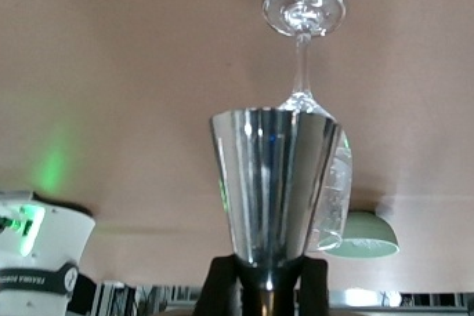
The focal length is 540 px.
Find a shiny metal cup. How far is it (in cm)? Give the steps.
Position in the image: (274, 151)
Opposite edges: (276, 109), (276, 289)
Apparent size = 289 − 109 = 180 px
True size ≈ 5.2 cm
Depth = focal length × true size / apparent size = 540 × 5.2 / 180 = 15.6 cm
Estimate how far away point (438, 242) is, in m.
1.08
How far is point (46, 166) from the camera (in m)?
0.78
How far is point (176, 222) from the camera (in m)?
1.01
